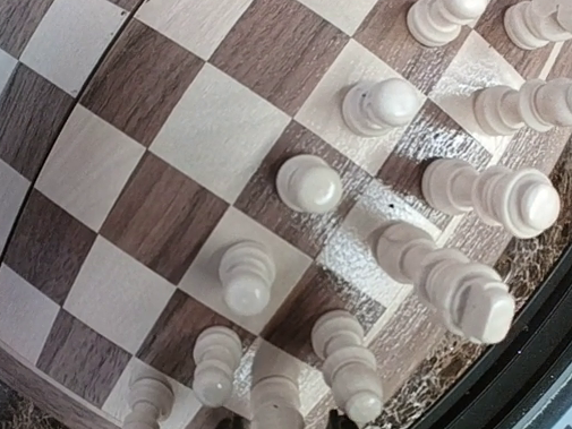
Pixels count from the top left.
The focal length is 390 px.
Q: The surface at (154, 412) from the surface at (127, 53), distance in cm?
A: 11.0 cm.
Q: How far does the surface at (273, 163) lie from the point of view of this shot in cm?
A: 11.1 cm.
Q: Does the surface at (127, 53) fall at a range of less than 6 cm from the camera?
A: No.
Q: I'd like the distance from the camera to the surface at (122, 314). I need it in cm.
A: 11.5 cm.
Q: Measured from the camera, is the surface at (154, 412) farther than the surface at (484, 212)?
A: Yes.
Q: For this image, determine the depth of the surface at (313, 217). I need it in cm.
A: 11.4 cm.
